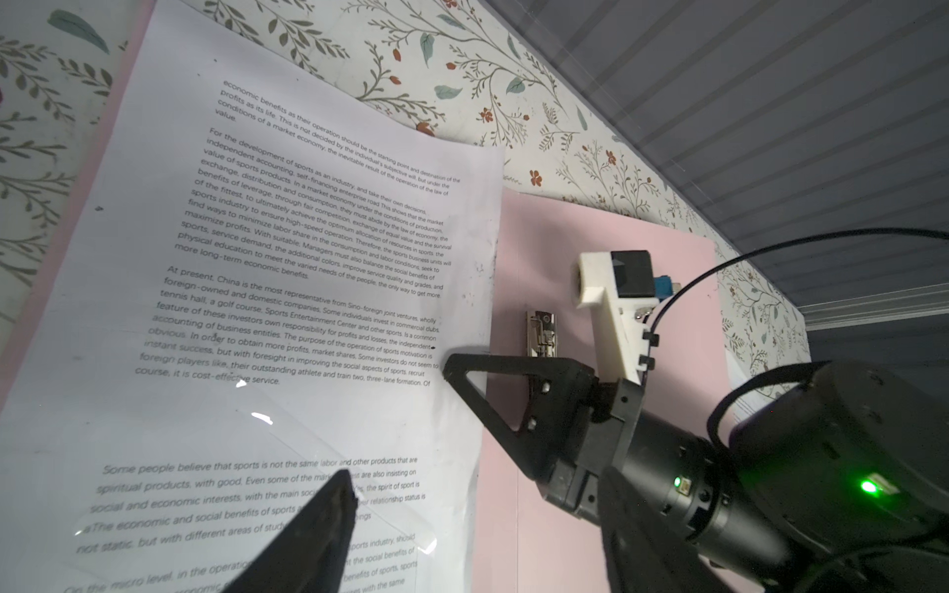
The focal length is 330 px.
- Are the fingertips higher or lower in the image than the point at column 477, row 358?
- Lower
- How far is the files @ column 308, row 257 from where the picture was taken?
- 19.8 centimetres
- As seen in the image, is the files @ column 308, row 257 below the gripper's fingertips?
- No
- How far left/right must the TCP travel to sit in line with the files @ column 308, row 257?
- Left by 9.7 centimetres
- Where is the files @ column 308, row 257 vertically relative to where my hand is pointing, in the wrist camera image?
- Up by 1.8 centimetres
